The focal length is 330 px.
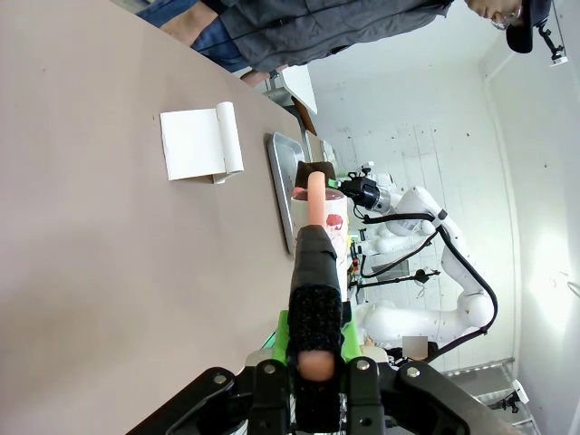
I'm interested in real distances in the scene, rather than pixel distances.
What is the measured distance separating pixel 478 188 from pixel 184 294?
12.043 ft

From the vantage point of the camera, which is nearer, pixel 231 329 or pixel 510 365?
pixel 231 329

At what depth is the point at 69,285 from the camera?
10.35 inches

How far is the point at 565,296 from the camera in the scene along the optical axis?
2.099 meters

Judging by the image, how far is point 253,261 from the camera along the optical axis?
0.668m

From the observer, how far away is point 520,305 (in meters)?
3.136

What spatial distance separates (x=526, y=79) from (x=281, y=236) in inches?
112.02

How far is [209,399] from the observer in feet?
0.275

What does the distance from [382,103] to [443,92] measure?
28.82 inches

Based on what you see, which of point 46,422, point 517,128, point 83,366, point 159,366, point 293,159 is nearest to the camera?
point 46,422

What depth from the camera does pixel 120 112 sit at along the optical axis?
36.1cm

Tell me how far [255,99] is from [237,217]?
0.372 metres

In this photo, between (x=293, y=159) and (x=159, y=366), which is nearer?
(x=159, y=366)

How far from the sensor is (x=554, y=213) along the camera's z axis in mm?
2237

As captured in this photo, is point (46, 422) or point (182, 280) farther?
point (182, 280)

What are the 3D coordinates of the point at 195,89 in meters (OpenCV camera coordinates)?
(-0.172, -0.241, 0.548)

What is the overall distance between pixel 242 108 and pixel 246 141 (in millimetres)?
86

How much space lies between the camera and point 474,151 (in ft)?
10.664

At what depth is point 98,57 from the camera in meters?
0.324

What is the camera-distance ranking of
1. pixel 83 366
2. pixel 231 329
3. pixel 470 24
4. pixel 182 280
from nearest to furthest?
1. pixel 83 366
2. pixel 182 280
3. pixel 231 329
4. pixel 470 24

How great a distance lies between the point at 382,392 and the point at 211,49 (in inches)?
34.02

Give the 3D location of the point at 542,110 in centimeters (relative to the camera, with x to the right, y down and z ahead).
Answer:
(213.8, -95.1, 209.1)

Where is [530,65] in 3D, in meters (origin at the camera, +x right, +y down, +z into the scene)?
(2.060, -1.341, 2.050)
